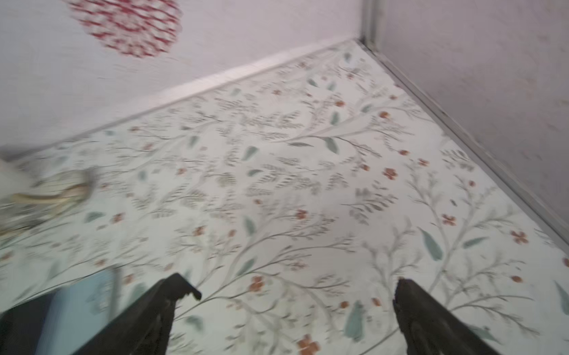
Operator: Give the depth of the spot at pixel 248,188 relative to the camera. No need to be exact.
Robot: 32 centimeters.
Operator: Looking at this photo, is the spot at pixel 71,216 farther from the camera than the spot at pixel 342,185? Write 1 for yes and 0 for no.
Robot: 1
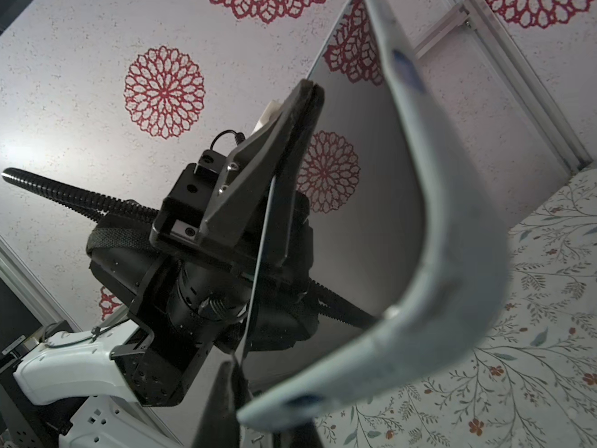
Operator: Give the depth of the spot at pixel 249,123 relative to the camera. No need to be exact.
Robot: 61 centimeters.
